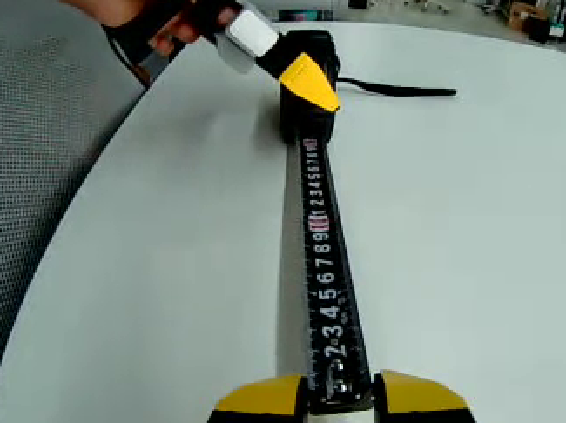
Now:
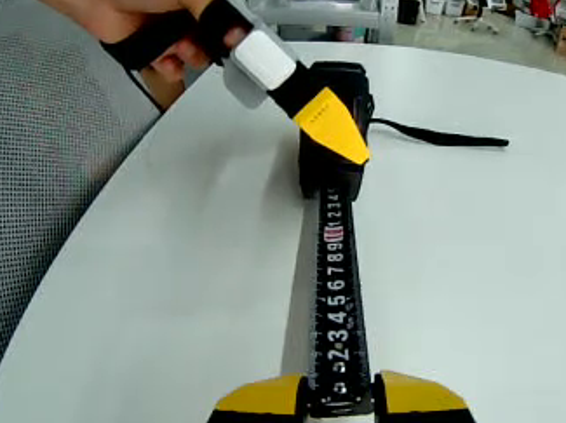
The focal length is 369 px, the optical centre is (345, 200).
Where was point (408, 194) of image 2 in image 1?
[376, 134]
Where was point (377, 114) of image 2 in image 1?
[342, 73]
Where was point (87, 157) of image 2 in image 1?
[82, 129]
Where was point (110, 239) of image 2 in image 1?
[116, 191]
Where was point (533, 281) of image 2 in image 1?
[492, 194]
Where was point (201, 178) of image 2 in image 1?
[192, 135]
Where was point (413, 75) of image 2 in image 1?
[370, 45]
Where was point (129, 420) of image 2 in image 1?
[154, 333]
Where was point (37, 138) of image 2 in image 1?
[38, 111]
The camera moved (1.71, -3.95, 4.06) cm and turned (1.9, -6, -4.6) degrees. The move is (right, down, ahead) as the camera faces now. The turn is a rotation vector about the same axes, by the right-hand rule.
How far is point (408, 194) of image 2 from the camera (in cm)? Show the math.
Match in image 1: (376, 134)
Lens distortion: small
Without the rotation = (376, 134) rotated by (-1.9, 6, 4.6) degrees = (420, 150)
Shift in y = 150 - 194 = -44 px
Pixels from centre = 150 - 200 = -50 px
Depth = (focal length * move down - pixels from centre * move ahead) / shift = (369 * (-3.95) - (-50) * 4.06) / (-44) = (-1457.55 - (-203)) / (-44) = -1254.55 / (-44) = 28.5 cm
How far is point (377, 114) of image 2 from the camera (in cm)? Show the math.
Match in image 1: (342, 73)
Lens distortion: small
Without the rotation = (342, 73) rotated by (-1.9, 6, 4.6) degrees = (390, 88)
Shift in y = 88 - 114 = -26 px
Pixels from centre = 88 - 200 = -112 px
Depth = (focal length * move down - pixels from centre * move ahead) / shift = (369 * (-3.95) - (-112) * 4.06) / (-26) = (-1457.55 - (-454.72)) / (-26) = -1002.83 / (-26) = 38.6 cm
